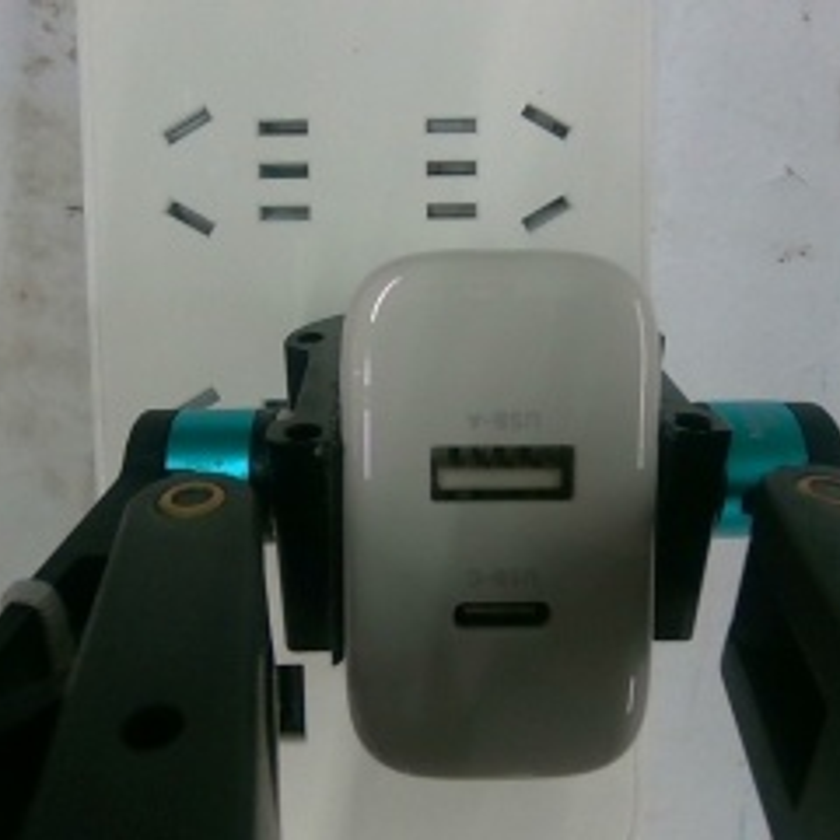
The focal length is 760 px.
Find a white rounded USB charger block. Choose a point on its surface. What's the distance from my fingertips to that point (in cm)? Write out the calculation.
Where the fingertips would meet: at (465, 463), depth ≈ 11.2 cm
White rounded USB charger block: at (498, 509), depth ≈ 7.2 cm
Forward = object depth - fingertip depth = 7.2 - 11.2 = -4.0 cm
Right of the fingertips ≈ 0.0 cm
Down from the fingertips ≈ 0.2 cm
Total distance = √(forward² + right² + down²) = √((-4.0)² + 0.0² + 0.2²) = 4.0 cm
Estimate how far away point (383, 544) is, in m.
0.074
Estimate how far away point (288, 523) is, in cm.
7.8
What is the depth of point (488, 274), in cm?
7.0
